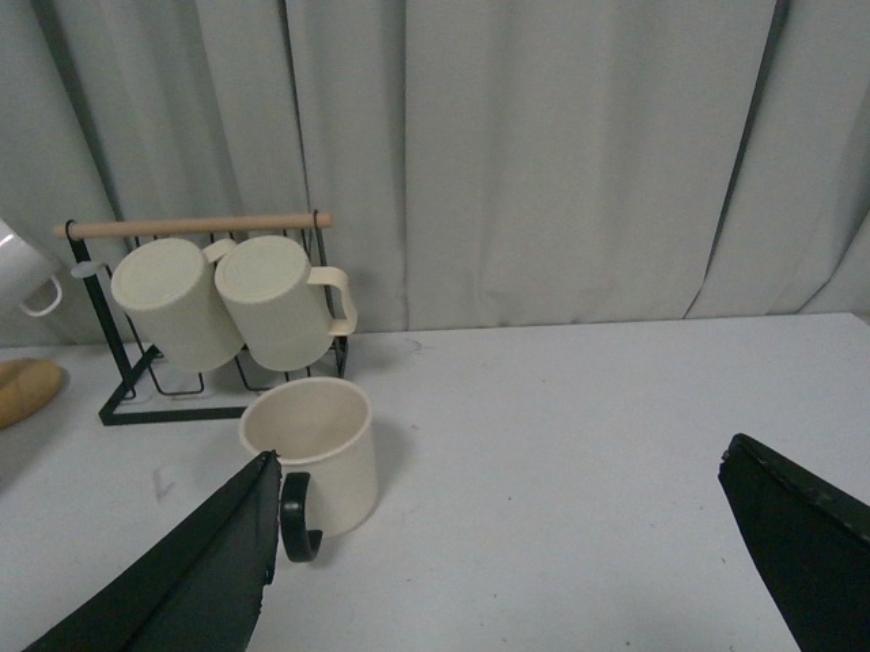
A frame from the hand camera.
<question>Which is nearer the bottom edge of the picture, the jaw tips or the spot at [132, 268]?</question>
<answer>The jaw tips are nearer the bottom of the picture than the spot at [132, 268].</answer>
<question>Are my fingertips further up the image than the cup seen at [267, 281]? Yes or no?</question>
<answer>No.</answer>
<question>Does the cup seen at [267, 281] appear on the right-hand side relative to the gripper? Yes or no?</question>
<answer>No</answer>
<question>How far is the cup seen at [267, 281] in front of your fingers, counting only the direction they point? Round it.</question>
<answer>The cup seen at [267, 281]: 31 cm.</answer>
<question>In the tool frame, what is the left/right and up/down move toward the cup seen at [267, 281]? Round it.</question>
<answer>Go 14 cm left and 11 cm down.</answer>
